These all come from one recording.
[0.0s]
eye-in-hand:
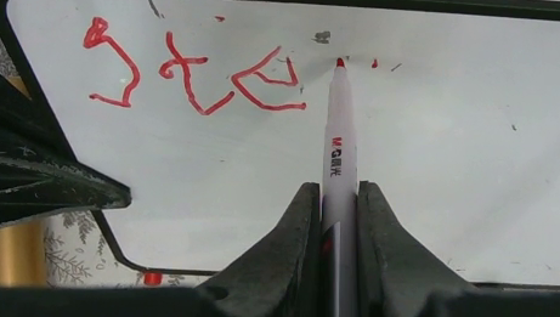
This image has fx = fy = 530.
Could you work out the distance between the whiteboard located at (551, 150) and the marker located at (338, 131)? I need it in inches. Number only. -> 5
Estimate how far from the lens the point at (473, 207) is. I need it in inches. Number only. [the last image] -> 10
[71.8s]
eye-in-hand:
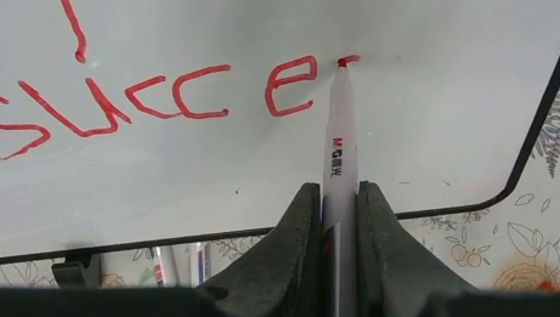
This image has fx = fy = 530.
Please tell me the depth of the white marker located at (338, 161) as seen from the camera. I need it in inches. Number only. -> 6
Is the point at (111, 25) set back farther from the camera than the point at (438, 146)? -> no
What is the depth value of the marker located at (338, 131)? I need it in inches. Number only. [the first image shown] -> 6
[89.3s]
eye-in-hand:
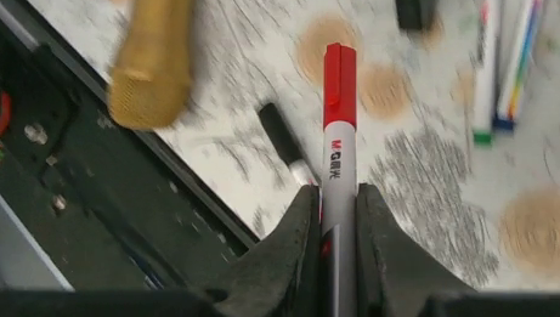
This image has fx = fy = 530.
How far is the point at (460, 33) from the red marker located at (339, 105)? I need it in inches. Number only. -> 5
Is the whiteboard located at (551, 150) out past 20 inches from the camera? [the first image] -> no
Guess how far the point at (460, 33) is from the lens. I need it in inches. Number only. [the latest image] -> 10
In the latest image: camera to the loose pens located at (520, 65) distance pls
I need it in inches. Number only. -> 9
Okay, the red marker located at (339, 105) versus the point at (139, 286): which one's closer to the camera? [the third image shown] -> red marker located at (339, 105)
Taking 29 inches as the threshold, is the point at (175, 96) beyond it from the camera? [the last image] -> no
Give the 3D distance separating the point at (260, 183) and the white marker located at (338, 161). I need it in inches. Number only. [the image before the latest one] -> 4
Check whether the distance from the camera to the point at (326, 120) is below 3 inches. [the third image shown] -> no
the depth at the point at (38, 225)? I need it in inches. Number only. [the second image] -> 10
